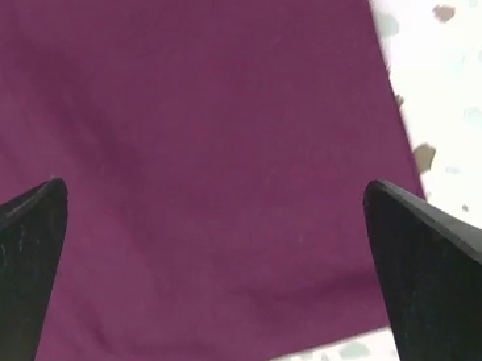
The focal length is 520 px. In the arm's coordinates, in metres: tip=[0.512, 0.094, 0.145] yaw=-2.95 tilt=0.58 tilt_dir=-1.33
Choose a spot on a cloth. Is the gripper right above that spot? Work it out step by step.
Cloth: pixel (111, 0)
Spot straight below the gripper: (226, 93)
Offset right in the picture ≈ -0.057 m
Offset up in the picture ≈ 0.048 m
Picture right, in the arm's axes = (cos(yaw), sin(yaw)) = (cos(-2.95), sin(-2.95)) = (-0.982, -0.190)
Picture up, in the arm's axes = (-sin(yaw), cos(yaw)) = (0.190, -0.982)
Move = offset right * picture right + offset up * picture up = -0.057 * (-0.982, -0.190) + 0.048 * (0.190, -0.982) = (0.065, -0.036) m
Goal = tip + move = (0.512, 0.094) + (0.065, -0.036) = (0.577, 0.058) m
Distance to move = sqrt(0.065^2 + (-0.036)^2) = 0.074 m
Lined up (within 0.02 m)? 0.074 >= 0.02, so no
